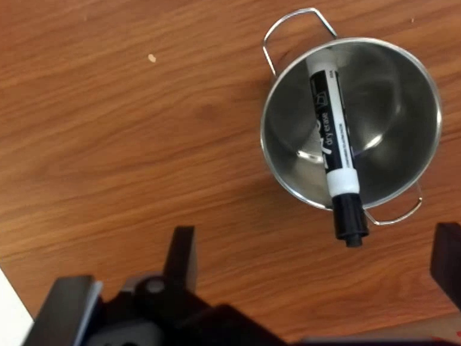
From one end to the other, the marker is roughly 12 cm.
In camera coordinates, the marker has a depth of 24 cm.
